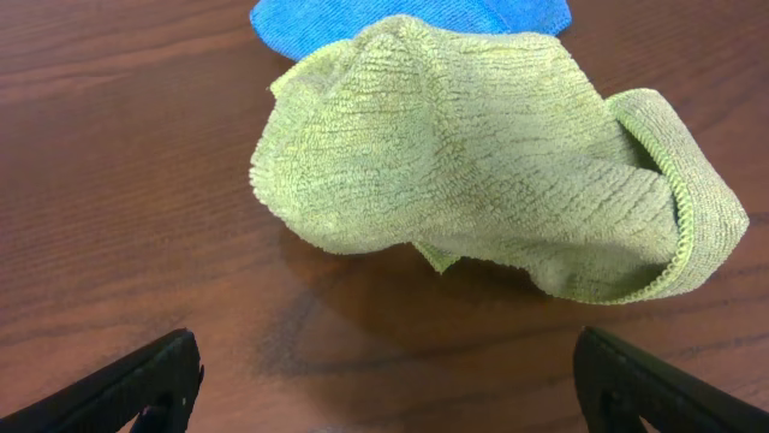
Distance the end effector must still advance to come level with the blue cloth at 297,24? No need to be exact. ~19cm
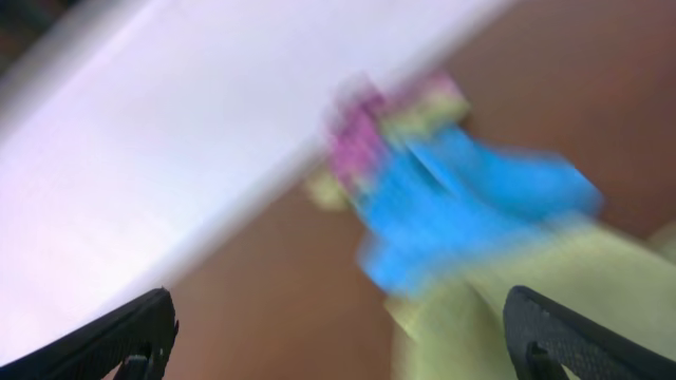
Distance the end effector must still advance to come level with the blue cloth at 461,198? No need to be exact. ~19cm
